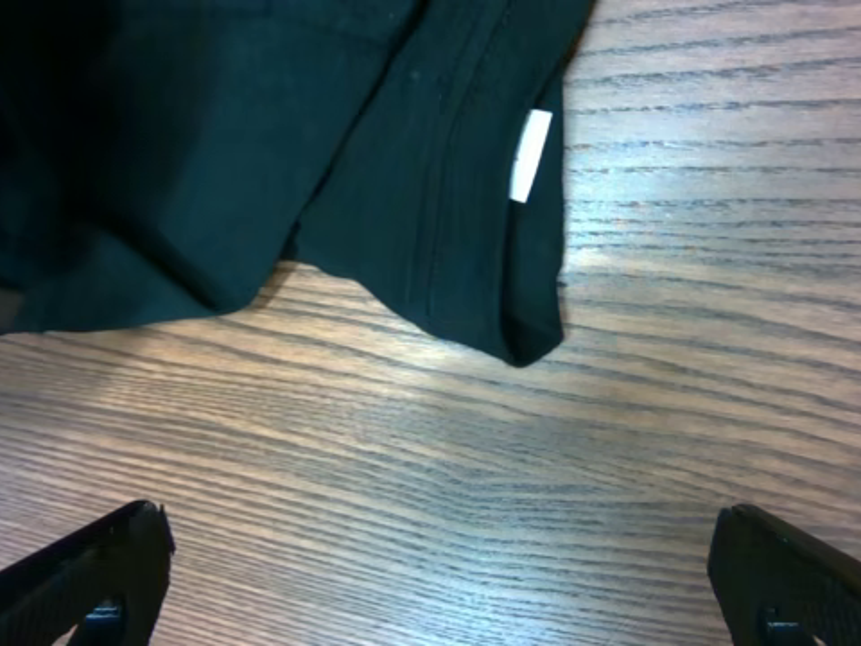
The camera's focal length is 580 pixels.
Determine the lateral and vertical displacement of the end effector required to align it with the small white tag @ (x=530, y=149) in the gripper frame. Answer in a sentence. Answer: The alignment correction needed for the small white tag @ (x=530, y=149) in the gripper's frame is 0.027 m to the right and 0.045 m up.
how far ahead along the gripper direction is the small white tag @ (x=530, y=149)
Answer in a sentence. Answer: The forward distance from the fingertips along the approach axis to the small white tag @ (x=530, y=149) is 0.113 m.
